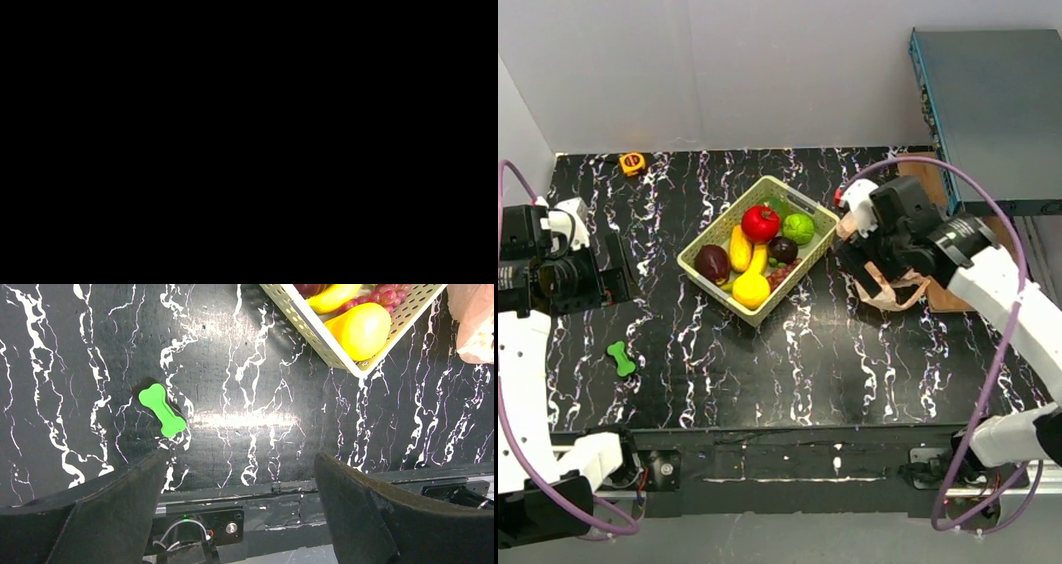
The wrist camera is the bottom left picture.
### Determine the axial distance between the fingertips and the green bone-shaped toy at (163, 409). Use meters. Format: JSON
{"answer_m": 0.152}

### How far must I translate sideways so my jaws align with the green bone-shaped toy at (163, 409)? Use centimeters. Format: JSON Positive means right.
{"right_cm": -10.5}

